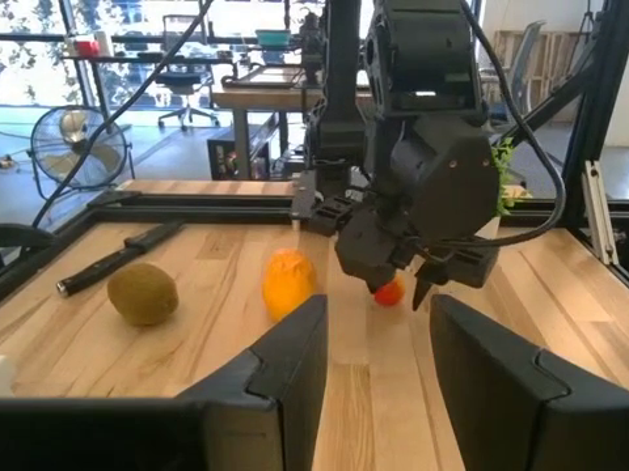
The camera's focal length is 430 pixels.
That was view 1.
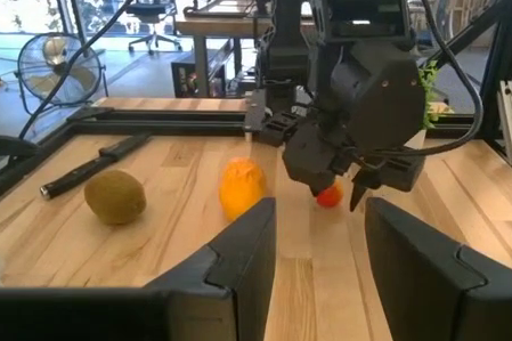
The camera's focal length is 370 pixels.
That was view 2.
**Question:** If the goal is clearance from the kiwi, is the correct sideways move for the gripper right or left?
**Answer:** Right

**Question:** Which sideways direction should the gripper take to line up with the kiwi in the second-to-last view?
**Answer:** Left

